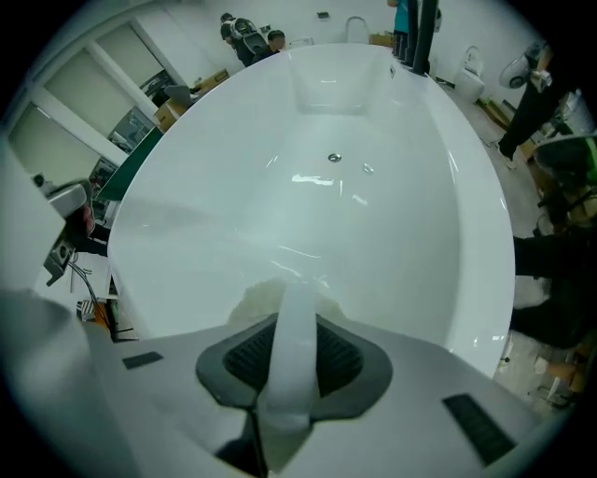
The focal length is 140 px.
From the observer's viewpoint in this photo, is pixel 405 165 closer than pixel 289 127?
Yes

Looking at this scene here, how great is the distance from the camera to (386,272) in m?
0.447

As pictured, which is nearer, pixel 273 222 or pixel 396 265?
pixel 396 265

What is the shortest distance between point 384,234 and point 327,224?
22.0 centimetres

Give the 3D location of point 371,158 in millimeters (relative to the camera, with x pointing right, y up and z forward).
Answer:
(358, 428, 580)

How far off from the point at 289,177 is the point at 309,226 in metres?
0.284

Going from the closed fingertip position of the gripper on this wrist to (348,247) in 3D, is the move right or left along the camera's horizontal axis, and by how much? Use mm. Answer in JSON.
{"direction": "right", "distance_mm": 188}

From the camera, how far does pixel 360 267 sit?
0.469 metres

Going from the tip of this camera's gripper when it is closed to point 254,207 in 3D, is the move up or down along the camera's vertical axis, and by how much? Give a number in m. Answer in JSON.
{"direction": "up", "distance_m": 0.231}

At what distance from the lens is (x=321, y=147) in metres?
0.665

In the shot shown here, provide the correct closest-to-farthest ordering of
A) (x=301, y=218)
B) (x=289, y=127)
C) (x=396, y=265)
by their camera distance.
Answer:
(x=396, y=265) → (x=301, y=218) → (x=289, y=127)

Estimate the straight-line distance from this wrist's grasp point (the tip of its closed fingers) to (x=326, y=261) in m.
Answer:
0.405

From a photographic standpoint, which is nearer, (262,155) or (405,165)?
(405,165)

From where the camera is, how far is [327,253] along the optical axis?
50.4cm

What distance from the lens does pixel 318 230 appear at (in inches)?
21.14

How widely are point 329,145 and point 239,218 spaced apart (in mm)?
607

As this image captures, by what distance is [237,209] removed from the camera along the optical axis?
608mm

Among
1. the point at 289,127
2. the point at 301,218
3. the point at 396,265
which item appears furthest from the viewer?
the point at 289,127

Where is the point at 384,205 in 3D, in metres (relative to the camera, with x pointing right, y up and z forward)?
(0.350, 0.163, 0.510)

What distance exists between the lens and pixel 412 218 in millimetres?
475

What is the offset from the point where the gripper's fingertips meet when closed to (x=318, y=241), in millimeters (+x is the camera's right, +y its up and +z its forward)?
(82, 70, 418)

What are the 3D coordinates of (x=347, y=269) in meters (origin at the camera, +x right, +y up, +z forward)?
(0.172, -0.082, 0.476)

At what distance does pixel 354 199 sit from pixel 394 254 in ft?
0.864

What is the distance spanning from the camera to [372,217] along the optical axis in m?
0.507

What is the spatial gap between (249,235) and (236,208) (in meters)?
0.150

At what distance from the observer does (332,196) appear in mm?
567

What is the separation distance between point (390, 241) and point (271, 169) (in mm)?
654
